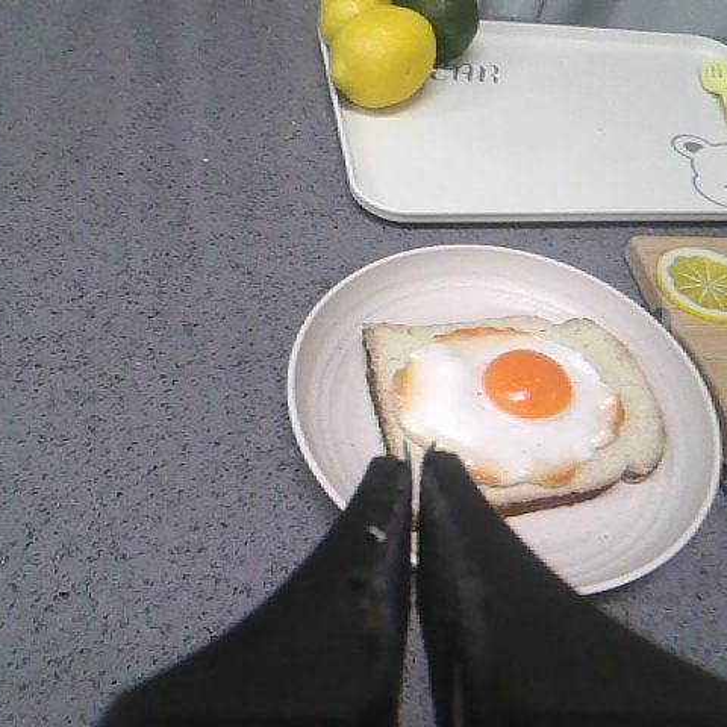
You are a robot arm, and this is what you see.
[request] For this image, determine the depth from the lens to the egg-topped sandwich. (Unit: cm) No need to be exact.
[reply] The camera is 33 cm from the egg-topped sandwich.
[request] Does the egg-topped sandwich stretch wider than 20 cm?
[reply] no
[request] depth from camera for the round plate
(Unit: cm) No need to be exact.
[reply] Looks like 32 cm.
